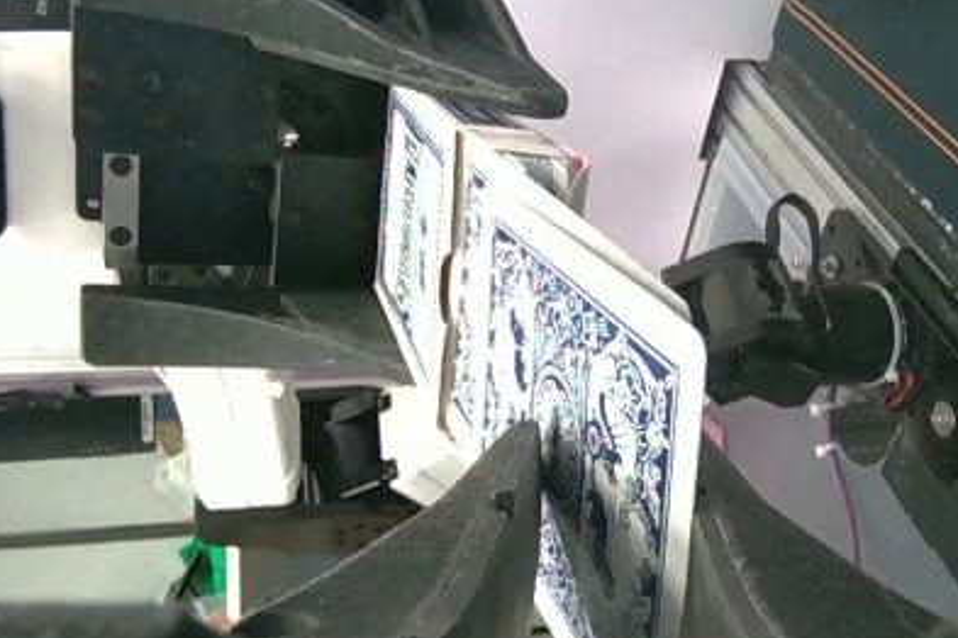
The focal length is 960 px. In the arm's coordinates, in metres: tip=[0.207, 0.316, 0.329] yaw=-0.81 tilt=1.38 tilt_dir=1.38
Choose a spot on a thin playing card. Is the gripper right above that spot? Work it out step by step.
Thin playing card: at (571, 347)
Where the gripper would land: right of the picture
Offset right in the picture ≈ 0.012 m (measured parallel to the ground, though from here the point appears left of the landing spot)
Offset up in the picture ≈ 0.014 m
Picture right, in the arm's axes = (cos(yaw), sin(yaw)) = (cos(-0.81), sin(-0.81)) = (0.689, -0.724)
Picture up, in the arm's axes = (-sin(yaw), cos(yaw)) = (0.724, 0.689)
Move = offset right × picture right + offset up × picture up = 0.012 × (0.689, -0.724) + 0.014 × (0.724, 0.689) = (0.018, 0.001) m
New position = tip + move = (0.207, 0.316) + (0.018, 0.001) = (0.225, 0.317) m
Distance to move = √(0.018² + 0.001²) = 0.018 m
Lined up (within 0.02 m)? 0.018 < 0.02, so yes
